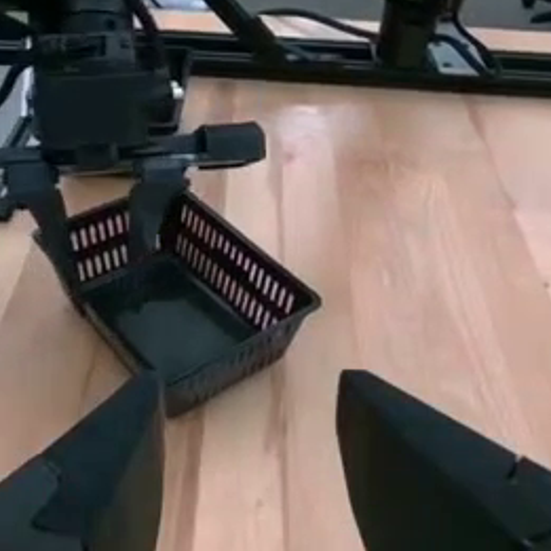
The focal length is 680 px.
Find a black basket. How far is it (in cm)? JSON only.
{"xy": [197, 311], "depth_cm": 45.6}
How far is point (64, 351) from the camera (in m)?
0.43
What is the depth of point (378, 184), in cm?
57.5
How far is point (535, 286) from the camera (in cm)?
48.2
